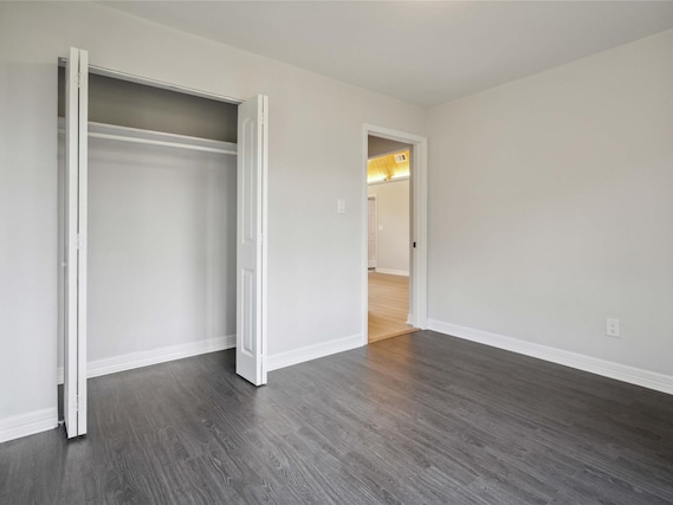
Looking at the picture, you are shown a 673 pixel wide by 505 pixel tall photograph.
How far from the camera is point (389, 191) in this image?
982cm

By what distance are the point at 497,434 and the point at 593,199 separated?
79.9 inches

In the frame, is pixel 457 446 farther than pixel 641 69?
No

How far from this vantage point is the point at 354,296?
3.65 meters

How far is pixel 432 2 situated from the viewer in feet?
7.43

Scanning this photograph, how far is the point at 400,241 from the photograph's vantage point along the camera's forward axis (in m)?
9.58

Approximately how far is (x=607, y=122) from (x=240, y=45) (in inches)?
111

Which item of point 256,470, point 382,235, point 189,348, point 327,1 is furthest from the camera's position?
point 382,235

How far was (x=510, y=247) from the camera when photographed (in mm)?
3581

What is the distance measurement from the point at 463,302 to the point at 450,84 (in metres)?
2.13

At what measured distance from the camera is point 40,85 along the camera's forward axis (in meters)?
2.07

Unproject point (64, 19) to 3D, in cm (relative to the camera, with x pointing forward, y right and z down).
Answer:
(215, -156, -133)

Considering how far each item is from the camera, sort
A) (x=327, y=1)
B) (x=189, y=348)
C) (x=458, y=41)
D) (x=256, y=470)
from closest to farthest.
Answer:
(x=256, y=470)
(x=327, y=1)
(x=458, y=41)
(x=189, y=348)

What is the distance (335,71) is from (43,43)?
202 centimetres

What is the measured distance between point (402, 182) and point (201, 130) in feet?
22.2

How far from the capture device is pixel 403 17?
95.0 inches

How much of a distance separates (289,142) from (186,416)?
2.14 metres

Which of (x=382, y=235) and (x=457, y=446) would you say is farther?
(x=382, y=235)

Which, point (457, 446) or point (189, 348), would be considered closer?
point (457, 446)

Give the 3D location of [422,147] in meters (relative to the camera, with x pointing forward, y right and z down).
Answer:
(4.24, 0.96, -1.17)

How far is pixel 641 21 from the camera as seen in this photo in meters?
2.49

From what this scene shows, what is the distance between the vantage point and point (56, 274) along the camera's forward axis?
2.12m

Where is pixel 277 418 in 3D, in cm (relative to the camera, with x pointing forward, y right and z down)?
(225, -35, 98)
